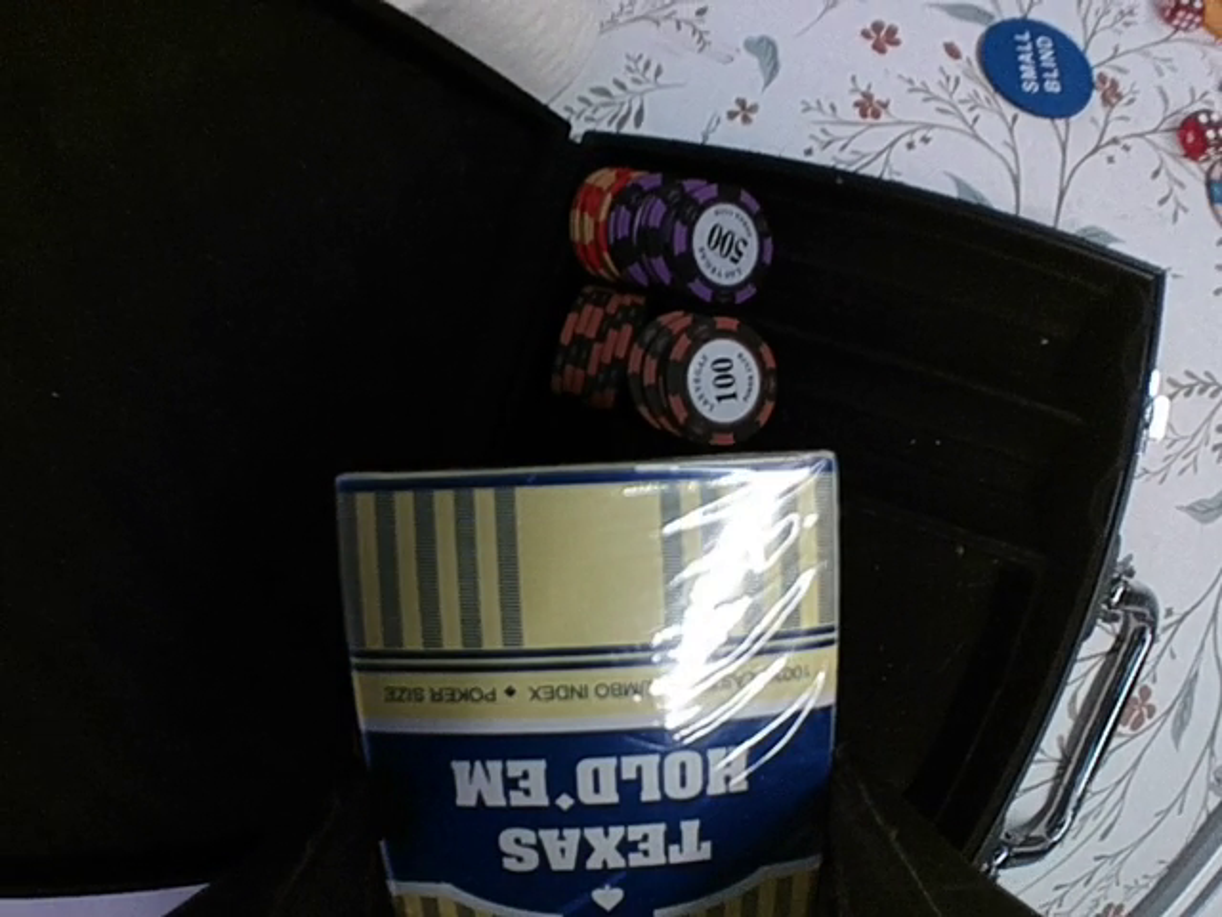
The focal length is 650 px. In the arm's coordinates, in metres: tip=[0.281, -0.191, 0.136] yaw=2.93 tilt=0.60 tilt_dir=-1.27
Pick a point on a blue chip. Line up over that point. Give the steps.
Blue chip: pixel (1033, 62)
Going straight down, the gripper lands at: (607, 778)
Gap right in the image ≈ 0.133 m
Gap up in the image ≈ 0.208 m
Image right, in the arm's axes = (cos(yaw), sin(yaw)) = (cos(2.93), sin(2.93)) = (-0.978, 0.210)
Image up, in the arm's axes = (-sin(yaw), cos(yaw)) = (-0.210, -0.978)
Move = gap right × image right + gap up × image up = 0.133 × (-0.978, 0.210) + 0.208 × (-0.210, -0.978) = (-0.174, -0.175) m
New position = tip + move = (0.281, -0.191) + (-0.174, -0.175) = (0.107, -0.366) m
Distance to move = √((-0.174)² + (-0.175)²) = 0.247 m
Lined up before the move (within 0.02 m)? 0.247 ≥ 0.02, so no
